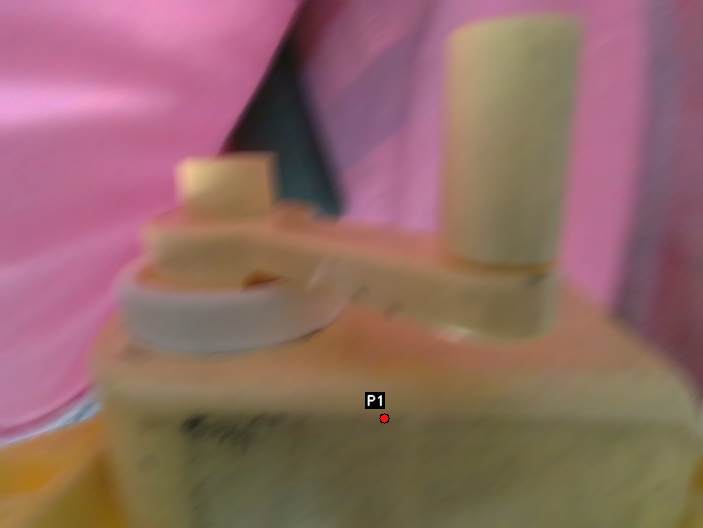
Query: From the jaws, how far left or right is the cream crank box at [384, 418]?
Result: 0.3cm to the right
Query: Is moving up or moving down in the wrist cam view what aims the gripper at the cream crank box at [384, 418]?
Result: up
